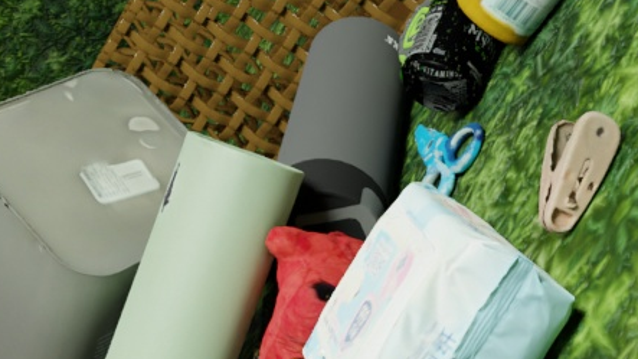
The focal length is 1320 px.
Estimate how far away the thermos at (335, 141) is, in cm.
93.8
